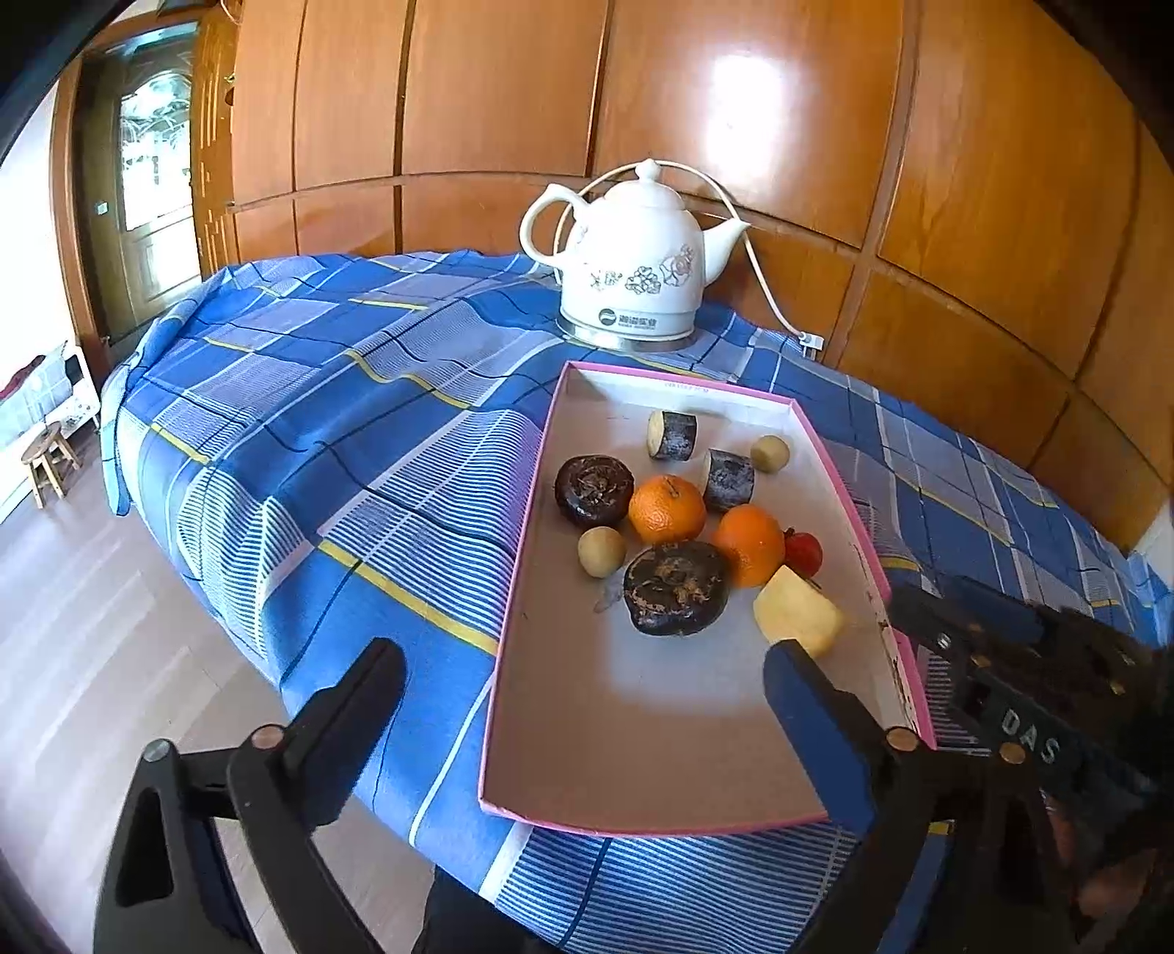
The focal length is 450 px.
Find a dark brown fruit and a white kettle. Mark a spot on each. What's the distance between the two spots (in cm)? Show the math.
Dark brown fruit: at (679, 584), depth ≈ 18.8 cm
White kettle: at (637, 260), depth ≈ 37.1 cm
Difference in the image plane ≈ 26.5 cm
Depth difference = 37.1 - 18.8 = 18.3 cm
Distance = sqrt(difference in the image plane^2 + depth difference^2) = sqrt(26.5^2 + 18.3^2) = 32.2 cm
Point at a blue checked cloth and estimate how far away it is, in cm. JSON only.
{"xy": [323, 432], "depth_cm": 26.2}
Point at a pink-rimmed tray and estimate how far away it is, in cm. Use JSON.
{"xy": [613, 730], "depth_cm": 16.5}
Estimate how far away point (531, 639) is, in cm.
19.0
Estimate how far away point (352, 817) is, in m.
0.56
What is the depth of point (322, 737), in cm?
6.6
